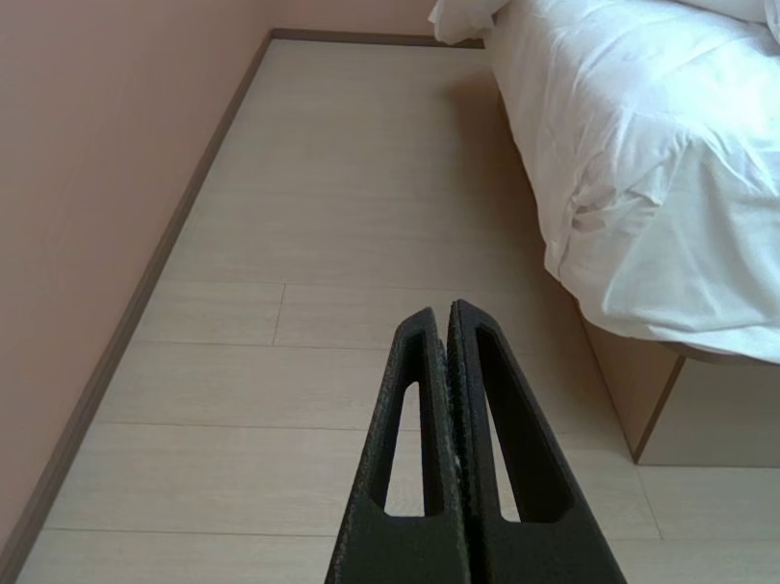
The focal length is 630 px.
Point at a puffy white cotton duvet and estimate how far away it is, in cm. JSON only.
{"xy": [767, 239], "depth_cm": 66.4}
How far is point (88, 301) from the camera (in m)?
0.99
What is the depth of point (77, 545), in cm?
84.5
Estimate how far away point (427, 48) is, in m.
2.58
